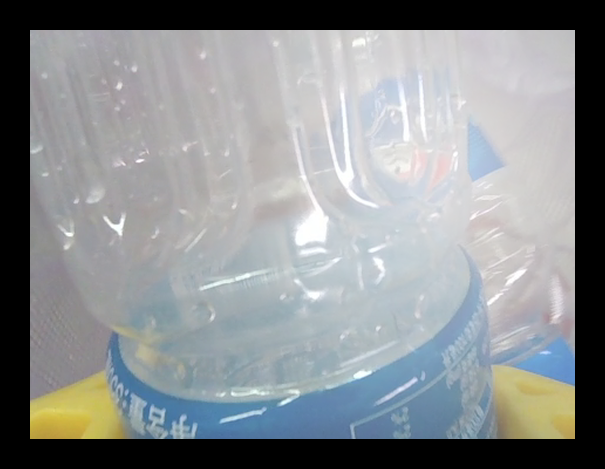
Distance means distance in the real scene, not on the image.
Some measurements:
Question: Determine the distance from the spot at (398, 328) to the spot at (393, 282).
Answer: Approx. 0.7 centimetres

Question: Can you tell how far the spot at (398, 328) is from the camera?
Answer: Approx. 6.0 centimetres

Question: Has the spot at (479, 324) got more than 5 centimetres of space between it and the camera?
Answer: Yes

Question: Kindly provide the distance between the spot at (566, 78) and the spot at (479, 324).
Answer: Approx. 15.2 centimetres

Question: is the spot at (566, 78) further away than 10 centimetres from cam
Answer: Yes

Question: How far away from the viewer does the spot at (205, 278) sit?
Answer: Approx. 6.6 centimetres

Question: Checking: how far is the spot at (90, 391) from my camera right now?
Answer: Approx. 7.9 centimetres

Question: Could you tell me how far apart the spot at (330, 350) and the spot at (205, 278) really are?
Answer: Approx. 2.1 centimetres

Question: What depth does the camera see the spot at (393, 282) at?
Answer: Approx. 6.4 centimetres

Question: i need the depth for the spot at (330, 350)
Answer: Approx. 5.9 centimetres

